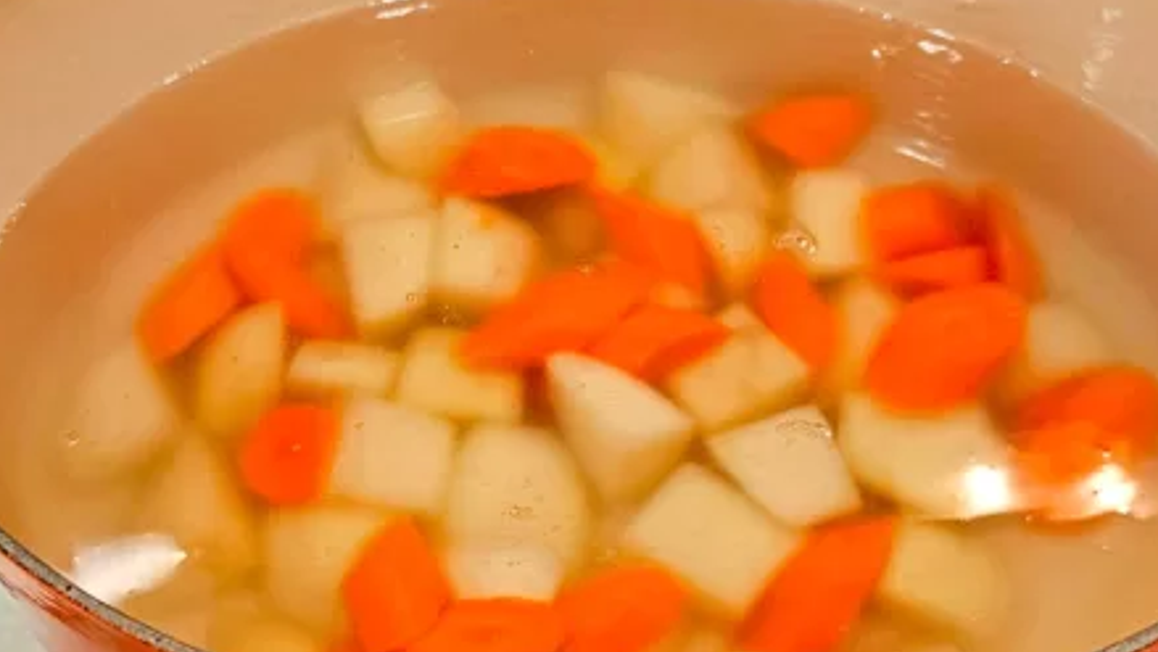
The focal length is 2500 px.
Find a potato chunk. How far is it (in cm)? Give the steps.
Position in the image: (927, 457)
Opposite edges: (837, 426), (1014, 487)
Span in pixels = sqrt((1014 - 837)**2 + (487 - 426)**2) = 187 px
True span ~ 4.1 cm
Depth = focal length * true span / span in pixels = 2500 * 4.1 / 187 = 54.8 cm
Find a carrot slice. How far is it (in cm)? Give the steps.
Position in the image: (555, 318)
Opposite edges: (460, 360), (647, 273)
Span in pixels = sqrt((647 - 460)**2 + (360 - 273)**2) = 206 px
True span ~ 4.8 cm
Depth = focal length * true span / span in pixels = 2500 * 4.8 / 206 = 58.3 cm
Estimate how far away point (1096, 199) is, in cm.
59.2
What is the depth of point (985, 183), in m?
0.60
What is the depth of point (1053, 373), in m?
0.57
